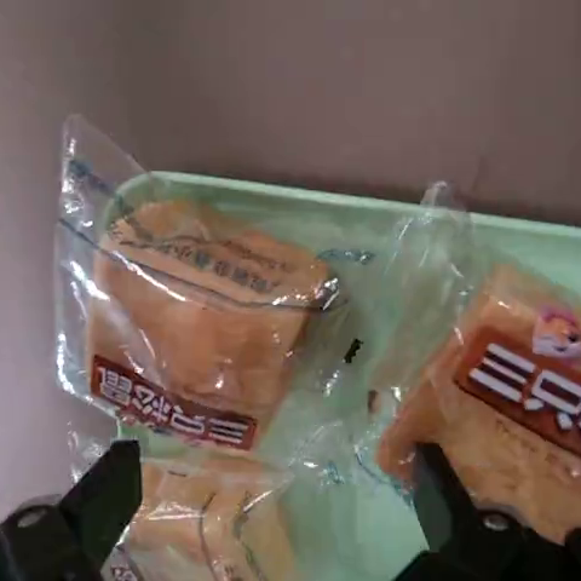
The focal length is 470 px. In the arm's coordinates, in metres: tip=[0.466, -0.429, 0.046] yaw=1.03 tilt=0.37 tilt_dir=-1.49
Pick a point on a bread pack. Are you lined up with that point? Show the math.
Bread pack: pixel (558, 414)
Spot straight below the gripper: (320, 384)
Gap right in the picture ≈ 0.081 m
Gap up in the picture ≈ 0.025 m (measured parallel to the ground, though from here the point appears below the landing spot)
Picture right, in the arm's axes = (cos(yaw), sin(yaw)) = (cos(1.03), sin(1.03)) = (0.515, 0.857)
Picture up, in the arm's axes = (-sin(yaw), cos(yaw)) = (-0.857, 0.515)
Move = gap right · picture right + gap up · picture up = 0.081 · (0.515, 0.857) + 0.025 · (-0.857, 0.515) = (0.020, 0.082) m
Target = tip + move = (0.466, -0.429) + (0.020, 0.082) = (0.486, -0.347) m
Distance to move = √(0.020² + 0.082²) = 0.084 m
Lined up (within 0.02 m)? 0.084 ≥ 0.02, so no
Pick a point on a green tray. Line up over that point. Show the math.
Green tray: pixel (354, 531)
Spot straight below the gripper: (320, 384)
Gap right in the picture ≈ 0.017 m
Gap up in the picture ≈ -0.076 m
Picture right, in the arm's axes = (cos(yaw), sin(yaw)) = (cos(1.03), sin(1.03)) = (0.515, 0.857)
Picture up, in the arm's axes = (-sin(yaw), cos(yaw)) = (-0.857, 0.515)
Move = gap right · picture right + gap up · picture up = 0.017 · (0.515, 0.857) + (-0.076) · (-0.857, 0.515) = (0.074, -0.025) m
Target = tip + move = (0.466, -0.429) + (0.074, -0.025) = (0.540, -0.454) m
Distance to move = √(0.074² + (-0.025)²) = 0.078 m
Already lined up (within 0.02 m)? 0.078 ≥ 0.02, so no
